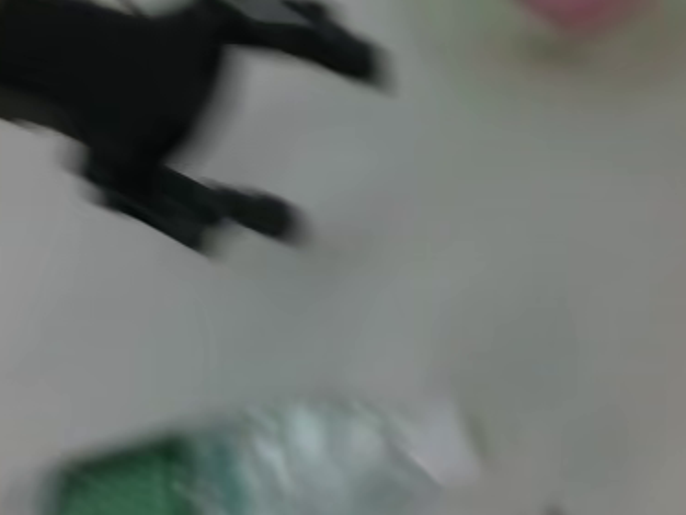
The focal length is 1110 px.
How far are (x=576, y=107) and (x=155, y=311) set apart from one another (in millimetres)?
225

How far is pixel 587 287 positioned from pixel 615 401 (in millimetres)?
60

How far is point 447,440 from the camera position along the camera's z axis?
1.386ft

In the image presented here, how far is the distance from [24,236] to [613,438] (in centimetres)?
38.0

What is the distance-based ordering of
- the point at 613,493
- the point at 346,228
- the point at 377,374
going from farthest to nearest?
1. the point at 346,228
2. the point at 377,374
3. the point at 613,493

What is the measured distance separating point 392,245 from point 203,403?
0.111m

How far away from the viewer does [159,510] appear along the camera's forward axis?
1.327 ft

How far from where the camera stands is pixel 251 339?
0.509 m

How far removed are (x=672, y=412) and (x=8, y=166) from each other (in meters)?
0.462

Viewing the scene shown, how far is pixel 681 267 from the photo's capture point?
1.419ft

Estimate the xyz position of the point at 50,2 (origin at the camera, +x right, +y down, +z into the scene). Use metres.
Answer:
(-0.105, -0.092, 0.420)

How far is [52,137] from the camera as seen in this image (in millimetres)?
706

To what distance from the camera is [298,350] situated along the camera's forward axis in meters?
0.491

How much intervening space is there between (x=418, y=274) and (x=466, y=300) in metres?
0.031

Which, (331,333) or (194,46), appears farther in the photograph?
(331,333)

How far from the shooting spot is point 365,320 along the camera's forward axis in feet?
1.595

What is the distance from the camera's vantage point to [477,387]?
435mm

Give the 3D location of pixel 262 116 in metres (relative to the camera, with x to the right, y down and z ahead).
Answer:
(-0.045, -0.078, 0.631)

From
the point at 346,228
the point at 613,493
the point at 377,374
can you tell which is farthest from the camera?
the point at 346,228

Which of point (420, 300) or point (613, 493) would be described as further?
point (420, 300)

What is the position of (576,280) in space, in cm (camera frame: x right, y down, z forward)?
(9.6, 0.9, 45.1)

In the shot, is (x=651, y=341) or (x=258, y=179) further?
(x=258, y=179)

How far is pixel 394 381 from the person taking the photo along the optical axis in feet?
1.491
